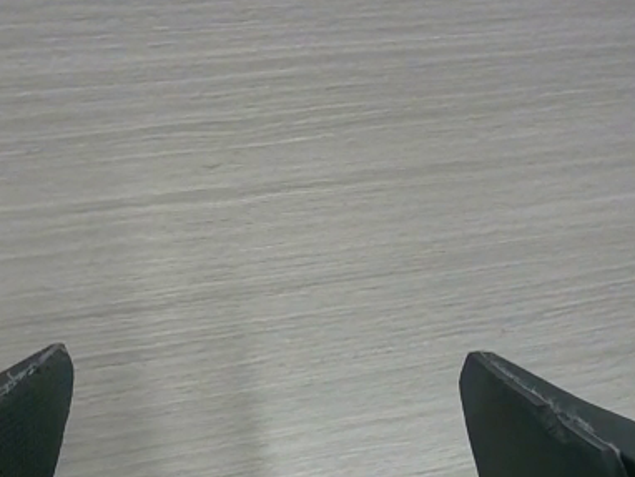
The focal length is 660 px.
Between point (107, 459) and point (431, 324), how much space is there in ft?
0.689

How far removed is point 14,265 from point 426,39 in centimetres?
31.6

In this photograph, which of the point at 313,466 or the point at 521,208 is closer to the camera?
the point at 313,466

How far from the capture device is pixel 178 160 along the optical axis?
0.414 meters

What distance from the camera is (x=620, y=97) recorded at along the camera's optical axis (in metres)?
0.492

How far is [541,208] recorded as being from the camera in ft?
1.482

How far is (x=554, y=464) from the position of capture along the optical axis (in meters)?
0.103

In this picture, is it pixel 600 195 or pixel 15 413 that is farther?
pixel 600 195

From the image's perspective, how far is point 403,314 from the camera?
1.344 ft

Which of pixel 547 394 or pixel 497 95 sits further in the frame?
pixel 497 95

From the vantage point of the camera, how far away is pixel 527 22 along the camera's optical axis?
1.632 ft

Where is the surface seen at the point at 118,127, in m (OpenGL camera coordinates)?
(-0.126, 0.070, -0.413)

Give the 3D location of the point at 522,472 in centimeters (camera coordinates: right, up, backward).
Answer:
(3.7, -4.2, -11.6)

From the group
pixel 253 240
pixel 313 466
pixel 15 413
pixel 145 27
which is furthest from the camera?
pixel 145 27

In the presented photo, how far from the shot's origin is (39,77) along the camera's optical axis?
414 mm

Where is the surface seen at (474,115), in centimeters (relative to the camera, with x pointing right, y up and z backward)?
(10.8, 8.4, -46.4)

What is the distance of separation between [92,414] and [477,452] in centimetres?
27.6

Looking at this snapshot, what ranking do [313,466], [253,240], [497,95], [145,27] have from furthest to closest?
[497,95] > [145,27] > [253,240] > [313,466]

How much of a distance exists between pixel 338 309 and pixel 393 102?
0.151m

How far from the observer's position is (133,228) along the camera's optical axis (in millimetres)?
395

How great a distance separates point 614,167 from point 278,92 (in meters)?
0.242

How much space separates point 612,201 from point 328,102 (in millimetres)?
209

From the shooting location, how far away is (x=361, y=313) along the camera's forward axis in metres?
0.405
